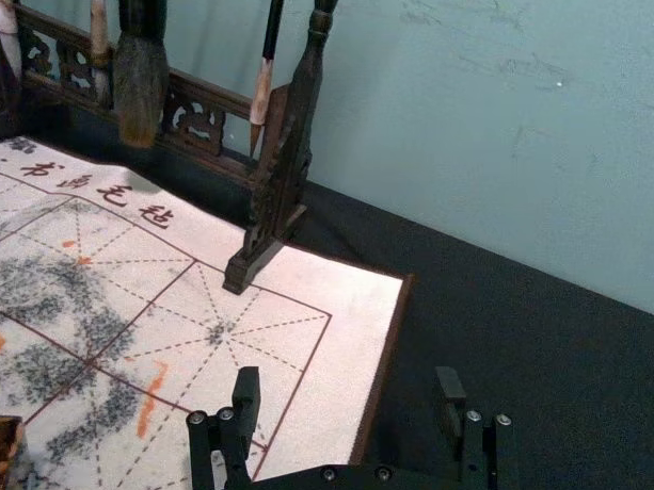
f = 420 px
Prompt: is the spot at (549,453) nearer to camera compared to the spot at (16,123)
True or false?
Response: true

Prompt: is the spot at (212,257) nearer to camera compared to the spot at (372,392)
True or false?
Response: false

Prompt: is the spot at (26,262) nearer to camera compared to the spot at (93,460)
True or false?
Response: false

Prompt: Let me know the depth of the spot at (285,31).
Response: approximately 0.355 meters

